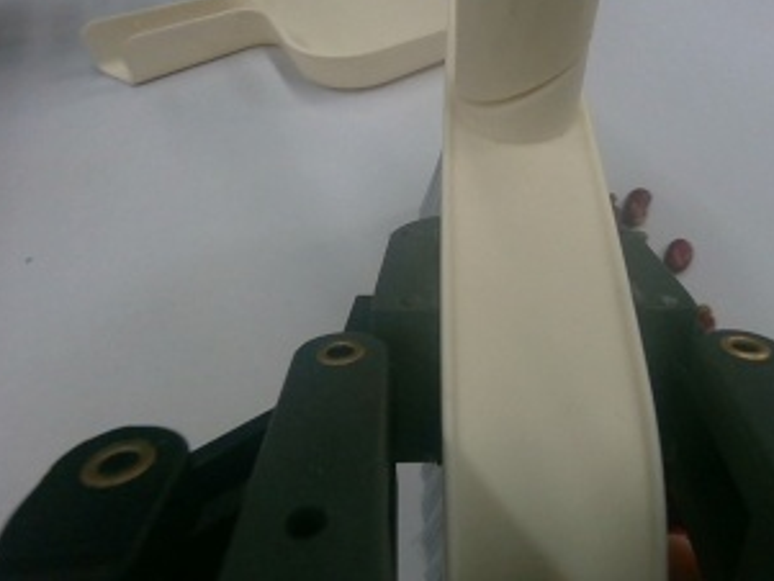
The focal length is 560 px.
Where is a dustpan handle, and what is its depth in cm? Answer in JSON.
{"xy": [150, 42], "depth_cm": 26.0}
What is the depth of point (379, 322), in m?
0.081
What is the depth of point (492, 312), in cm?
7.7
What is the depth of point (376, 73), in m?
0.253
